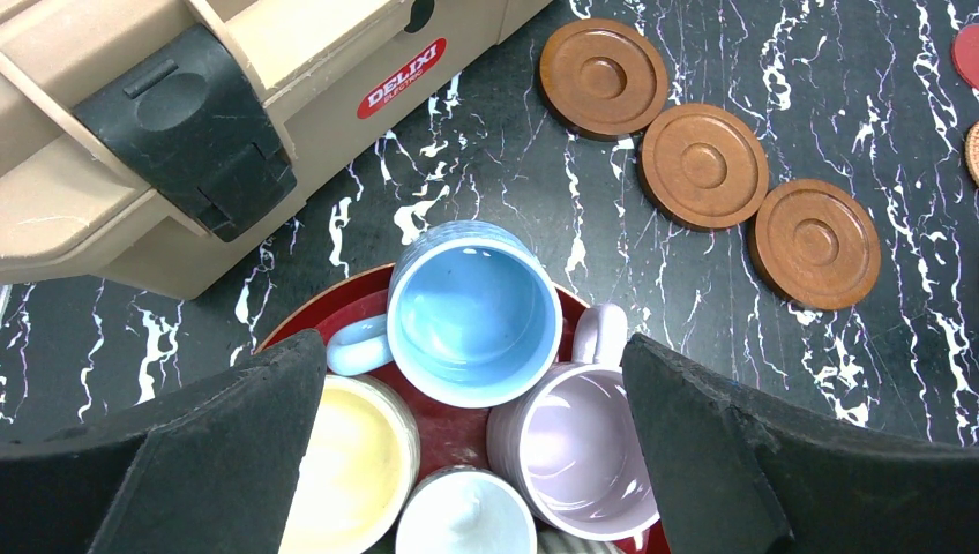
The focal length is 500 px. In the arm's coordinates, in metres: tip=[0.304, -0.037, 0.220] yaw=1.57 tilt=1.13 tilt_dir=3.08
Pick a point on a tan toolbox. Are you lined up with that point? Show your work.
Tan toolbox: at (141, 201)
Where the gripper would land if it went straight down: (444, 373)
Gap right in the image ≈ -0.115 m
Gap up in the image ≈ 0.051 m
Image right, in the arm's axes = (cos(yaw), sin(yaw)) = (cos(1.57), sin(1.57)) = (0.001, 1.000)
Image up, in the arm's axes = (-sin(yaw), cos(yaw)) = (-1.000, 0.001)
Move = gap right * image right + gap up * image up = -0.115 * (0.001, 1.000) + 0.051 * (-1.000, 0.001) = (-0.051, -0.115) m
New position = tip + move = (0.304, -0.037) + (-0.051, -0.115) = (0.253, -0.152) m
Length of the move = sqrt((-0.051)^2 + (-0.115)^2) = 0.126 m
Lined up (within 0.02 m)? 0.126 >= 0.02, so no
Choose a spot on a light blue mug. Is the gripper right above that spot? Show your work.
Light blue mug: at (466, 331)
Where the gripper would land if it went straight down: (444, 373)
Gap right in the image ≈ 0.017 m
Gap up in the image ≈ 0.030 m
Image right, in the arm's axes = (cos(yaw), sin(yaw)) = (cos(1.57), sin(1.57)) = (0.001, 1.000)
Image up, in the arm's axes = (-sin(yaw), cos(yaw)) = (-1.000, 0.001)
Move = gap right * image right + gap up * image up = 0.017 * (0.001, 1.000) + 0.030 * (-1.000, 0.001) = (-0.030, 0.017) m
New position = tip + move = (0.304, -0.037) + (-0.030, 0.017) = (0.274, -0.020) m
Length of the move = sqrt((-0.030)^2 + 0.017^2) = 0.034 m
Lined up (within 0.02 m)? 0.034 >= 0.02, so no
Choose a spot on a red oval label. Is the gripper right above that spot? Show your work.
Red oval label: at (423, 62)
Where the gripper would land if it went straight down: (444, 373)
Gap right in the image ≈ -0.018 m
Gap up in the image ≈ 0.201 m
Image right, in the arm's axes = (cos(yaw), sin(yaw)) = (cos(1.57), sin(1.57)) = (0.001, 1.000)
Image up, in the arm's axes = (-sin(yaw), cos(yaw)) = (-1.000, 0.001)
Move = gap right * image right + gap up * image up = -0.018 * (0.001, 1.000) + 0.201 * (-1.000, 0.001) = (-0.201, -0.018) m
New position = tip + move = (0.304, -0.037) + (-0.201, -0.018) = (0.103, -0.055) m
Length of the move = sqrt((-0.201)^2 + (-0.018)^2) = 0.202 m
Lined up (within 0.02 m)? 0.202 >= 0.02, so no
